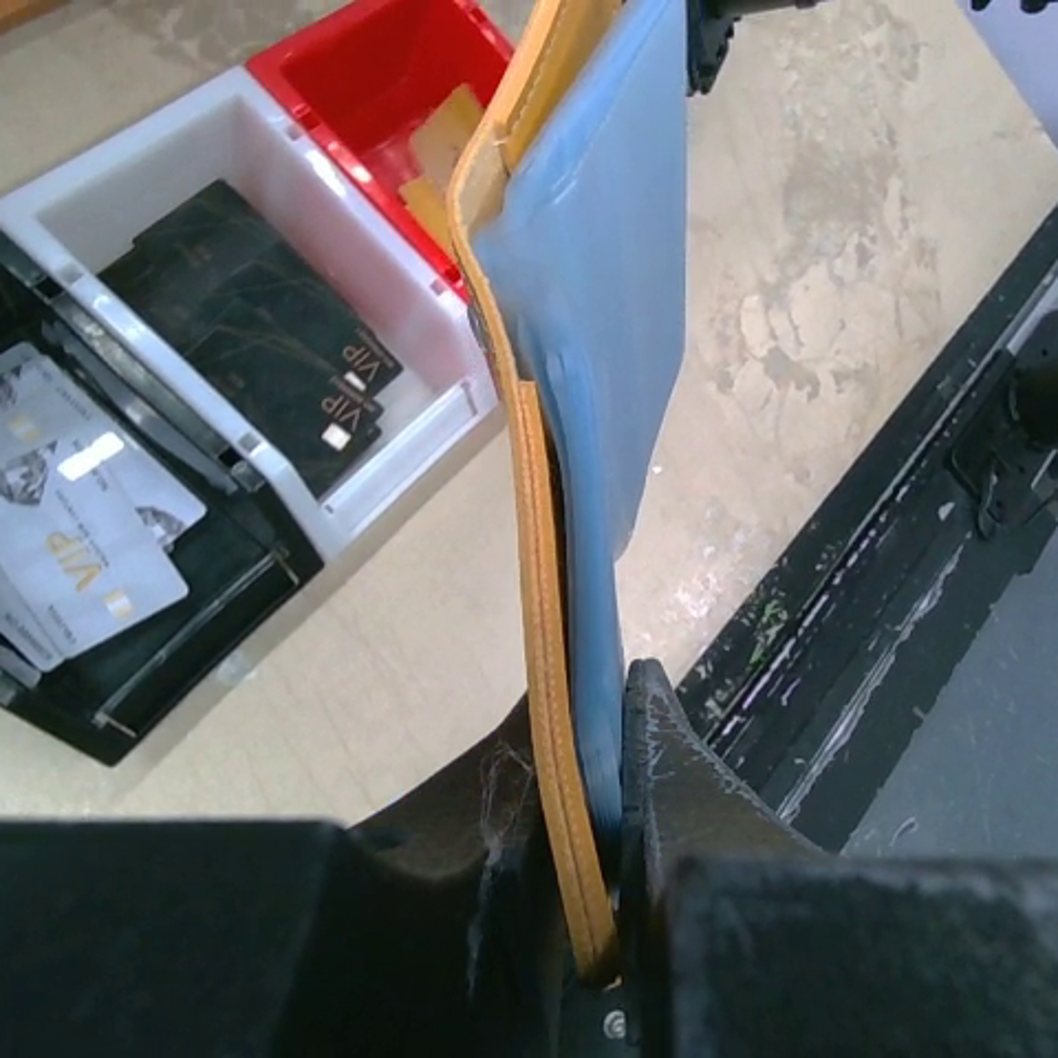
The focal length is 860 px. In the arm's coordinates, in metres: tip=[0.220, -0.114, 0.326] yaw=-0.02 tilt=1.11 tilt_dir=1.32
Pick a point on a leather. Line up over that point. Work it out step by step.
Leather: pixel (565, 31)
Where the gripper would land: (367, 715)
Error right in the picture ~ -0.027 m (measured in the arm's xy plane; from this camera angle, the point appears right of the landing spot)
Error up in the picture ~ 0.084 m
Picture right, in the arm's axes = (cos(yaw), sin(yaw)) = (cos(-0.02), sin(-0.02)) = (1.000, -0.020)
Picture up, in the arm's axes = (-sin(yaw), cos(yaw)) = (0.020, 1.000)
Move = error right * picture right + error up * picture up = -0.027 * (1.000, -0.020) + 0.084 * (0.020, 1.000) = (-0.025, 0.085) m
Goal = tip + move = (0.220, -0.114) + (-0.025, 0.085) = (0.195, -0.029) m
Length of the move = sqrt((-0.025)**2 + 0.085**2) = 0.089 m
Lined up to begin with (within 0.02 m)? 0.089 >= 0.02, so no
